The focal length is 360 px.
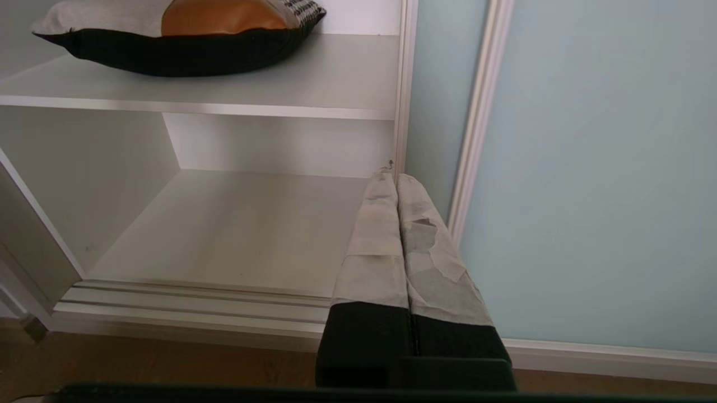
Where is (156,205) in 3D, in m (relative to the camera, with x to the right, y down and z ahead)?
(-0.567, 0.003, 1.002)

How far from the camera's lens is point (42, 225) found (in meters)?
0.731

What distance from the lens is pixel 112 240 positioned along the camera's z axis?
2.912 feet

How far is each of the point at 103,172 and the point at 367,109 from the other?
694mm

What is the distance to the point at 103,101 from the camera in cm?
57.2

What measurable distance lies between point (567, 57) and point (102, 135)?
3.084ft

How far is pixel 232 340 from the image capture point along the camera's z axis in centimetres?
79.5

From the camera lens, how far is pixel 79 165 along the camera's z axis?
2.566ft

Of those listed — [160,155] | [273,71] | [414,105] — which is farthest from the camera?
[160,155]

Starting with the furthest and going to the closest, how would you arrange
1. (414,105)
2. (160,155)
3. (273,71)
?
(160,155), (273,71), (414,105)

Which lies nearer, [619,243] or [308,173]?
[619,243]

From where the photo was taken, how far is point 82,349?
0.800 meters

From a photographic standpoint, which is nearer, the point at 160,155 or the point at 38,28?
the point at 38,28

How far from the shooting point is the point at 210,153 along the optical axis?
113.1cm

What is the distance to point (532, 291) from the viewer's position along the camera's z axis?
63.9 cm

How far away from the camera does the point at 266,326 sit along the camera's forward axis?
2.581 ft

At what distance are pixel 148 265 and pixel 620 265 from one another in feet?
3.209

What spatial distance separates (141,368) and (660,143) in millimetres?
992

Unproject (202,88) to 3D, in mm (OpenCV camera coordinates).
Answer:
(-271, -199, 618)

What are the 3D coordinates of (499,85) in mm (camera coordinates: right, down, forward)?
(161, -137, 414)

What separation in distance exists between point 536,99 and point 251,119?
0.813 metres

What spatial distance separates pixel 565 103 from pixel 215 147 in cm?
97.7

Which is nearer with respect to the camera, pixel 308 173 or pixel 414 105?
pixel 414 105
